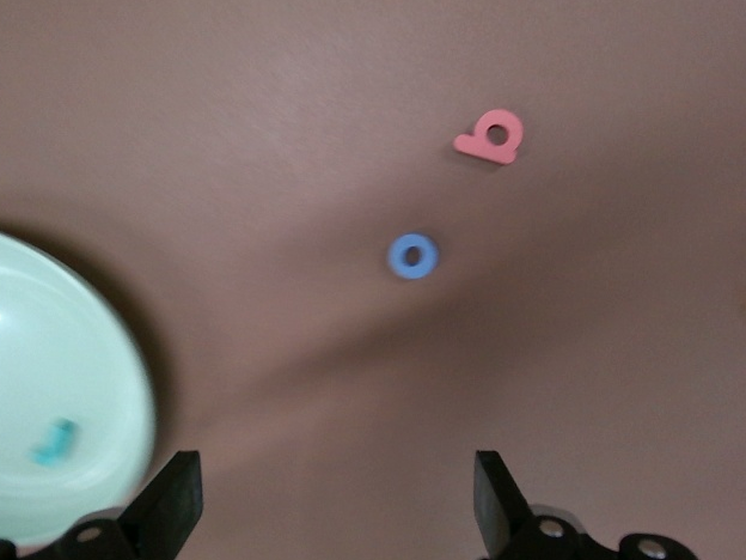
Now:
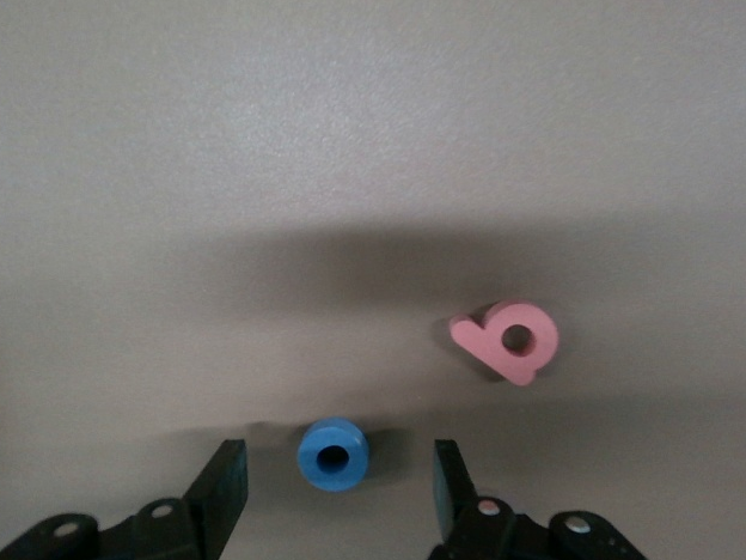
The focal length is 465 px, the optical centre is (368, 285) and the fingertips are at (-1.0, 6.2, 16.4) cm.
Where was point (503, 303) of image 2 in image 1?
[480, 115]
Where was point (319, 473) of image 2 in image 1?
[406, 268]
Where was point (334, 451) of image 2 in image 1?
[412, 251]
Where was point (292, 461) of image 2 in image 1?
[387, 271]
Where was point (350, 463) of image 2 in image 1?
[426, 256]
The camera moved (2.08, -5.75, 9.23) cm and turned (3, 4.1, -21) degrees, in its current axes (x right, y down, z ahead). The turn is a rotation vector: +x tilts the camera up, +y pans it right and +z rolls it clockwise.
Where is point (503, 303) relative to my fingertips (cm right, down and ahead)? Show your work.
Match in image 1: (480, 115)
Lens distortion: small
Without the rotation = (480, 115) rotated by (-3, -4.1, 21) degrees = (492, 188)
Parallax in y = 188 - 303 = -115 px
Pixels from centre = 188 - 285 = -97 px
Depth = (focal length × move down - pixels from centre × move ahead) / parallax = (465 × (-5.75) - (-97) × 9.23) / (-115) = (-2673.75 - (-895.31)) / (-115) = -1778.44 / (-115) = 15.5 cm
Right of the camera = (x - centre x) × depth / focal length = (503 - 368) × 15.5 / 465 = 4.5 cm
Down from the camera = (y - centre y) × depth / focal length = (303 - 285) × 15.5 / 465 = 0.6 cm
Offset = (right, down, depth) - fingertips = (4.5, 0.6, 15.5) - (-1.0, 6.2, 16.4) = (5.5, -5.6, -0.9) cm
Between the fingers? no
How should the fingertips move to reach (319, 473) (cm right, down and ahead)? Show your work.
Match in image 1: (406, 268)
Lens distortion: small
Without the rotation = (406, 268) rotated by (-3, -4.1, 21) degrees = (373, 301)
Parallax in y = 301 - 473 = -172 px
Pixels from centre = 301 - 285 = 16 px
Depth = (focal length × move down - pixels from centre × move ahead) / parallax = (465 × (-5.75) - 16 × 9.23) / (-172) = (-2673.75 - 147.68) / (-172) = -2821.43 / (-172) = 16.4 cm
Right of the camera = (x - centre x) × depth / focal length = (319 - 368) × 16.4 / 465 = -1.7 cm
Down from the camera = (y - centre y) × depth / focal length = (473 - 285) × 16.4 / 465 = 6.6 cm
Offset = (right, down, depth) - fingertips = (-1.7, 6.6, 16.4) - (-1.0, 6.2, 16.4) = (-0.7, 0.4, 0.0) cm
Between the fingers? yes
